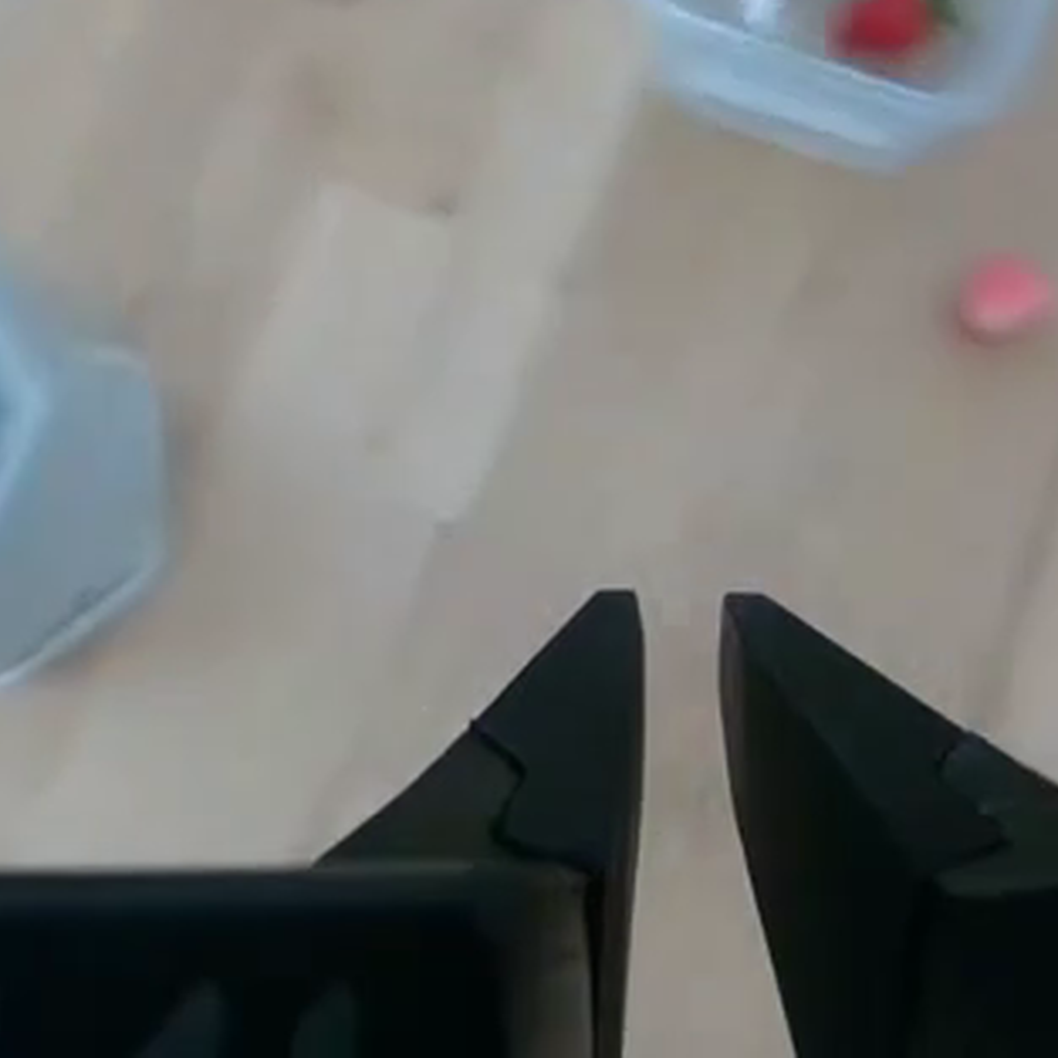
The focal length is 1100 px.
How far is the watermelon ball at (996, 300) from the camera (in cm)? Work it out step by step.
Actual size ≈ 3.1 cm
Endpoints: (958, 300), (1052, 300)
Apparent size = 1052 − 958 = 94 px
Depth = focal length × actual size ÷ apparent size = 1100 × 3.1 ÷ 94 = 36.3 cm
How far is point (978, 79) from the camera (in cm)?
40.5
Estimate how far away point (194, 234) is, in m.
0.393
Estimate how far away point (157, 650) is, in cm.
37.3
